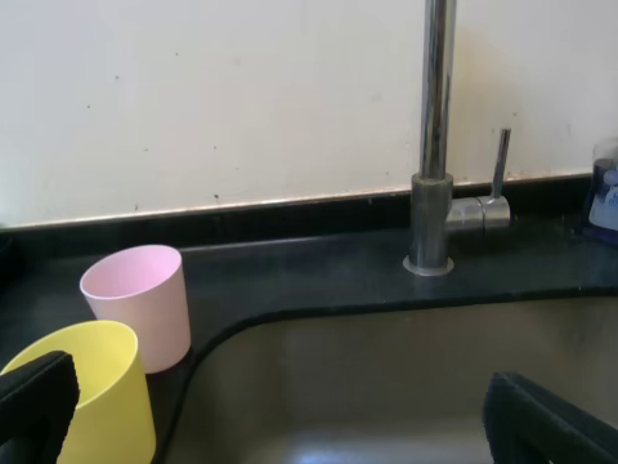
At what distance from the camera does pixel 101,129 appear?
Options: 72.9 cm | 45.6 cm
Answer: 45.6 cm
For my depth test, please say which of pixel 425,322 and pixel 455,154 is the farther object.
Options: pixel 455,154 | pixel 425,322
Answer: pixel 455,154
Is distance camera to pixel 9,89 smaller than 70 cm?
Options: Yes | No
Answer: Yes
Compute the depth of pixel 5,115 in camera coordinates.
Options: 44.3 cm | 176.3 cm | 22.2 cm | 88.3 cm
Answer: 44.3 cm
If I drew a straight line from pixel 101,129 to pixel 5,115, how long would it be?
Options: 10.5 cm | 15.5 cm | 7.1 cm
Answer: 10.5 cm
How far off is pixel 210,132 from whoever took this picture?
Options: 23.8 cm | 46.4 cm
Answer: 46.4 cm
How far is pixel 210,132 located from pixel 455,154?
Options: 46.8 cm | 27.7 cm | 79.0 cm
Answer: 27.7 cm
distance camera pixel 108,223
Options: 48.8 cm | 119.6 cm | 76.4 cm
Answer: 48.8 cm
